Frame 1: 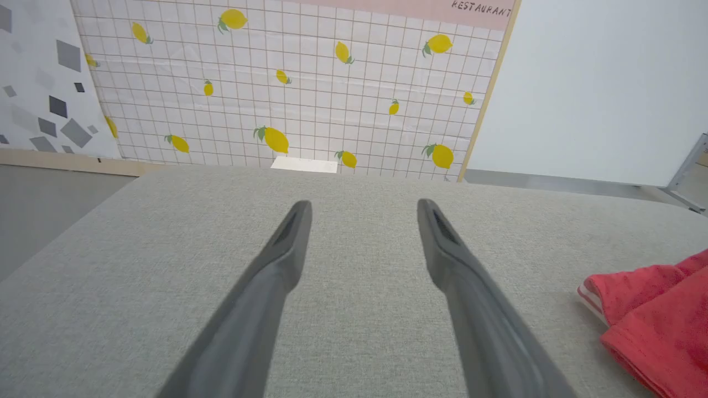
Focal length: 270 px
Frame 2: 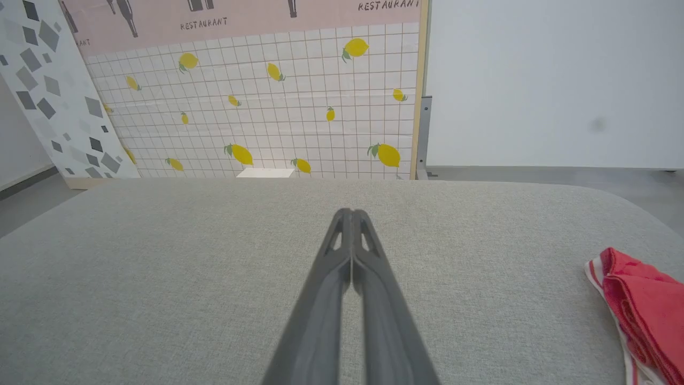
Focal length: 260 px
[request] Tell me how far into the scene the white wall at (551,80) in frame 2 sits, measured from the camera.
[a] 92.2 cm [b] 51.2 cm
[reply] a
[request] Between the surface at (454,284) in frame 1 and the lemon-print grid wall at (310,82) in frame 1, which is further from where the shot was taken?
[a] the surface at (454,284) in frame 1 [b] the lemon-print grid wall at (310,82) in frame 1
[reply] b
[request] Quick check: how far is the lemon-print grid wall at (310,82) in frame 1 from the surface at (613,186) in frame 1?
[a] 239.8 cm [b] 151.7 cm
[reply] b
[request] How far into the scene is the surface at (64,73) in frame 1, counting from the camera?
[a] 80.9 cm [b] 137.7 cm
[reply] a
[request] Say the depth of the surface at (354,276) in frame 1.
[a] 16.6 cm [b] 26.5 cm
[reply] b
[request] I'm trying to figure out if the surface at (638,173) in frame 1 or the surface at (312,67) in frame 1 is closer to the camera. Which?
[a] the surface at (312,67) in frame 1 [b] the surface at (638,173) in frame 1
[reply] a
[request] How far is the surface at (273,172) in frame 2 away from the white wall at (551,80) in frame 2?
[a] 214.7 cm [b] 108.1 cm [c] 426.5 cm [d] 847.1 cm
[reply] b
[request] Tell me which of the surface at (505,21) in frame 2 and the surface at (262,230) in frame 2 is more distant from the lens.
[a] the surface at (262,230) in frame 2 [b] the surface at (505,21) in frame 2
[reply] b
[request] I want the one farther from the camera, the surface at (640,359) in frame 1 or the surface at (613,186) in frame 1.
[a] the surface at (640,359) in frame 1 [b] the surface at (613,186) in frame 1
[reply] b
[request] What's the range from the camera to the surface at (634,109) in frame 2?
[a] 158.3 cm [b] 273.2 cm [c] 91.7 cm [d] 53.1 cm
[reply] c
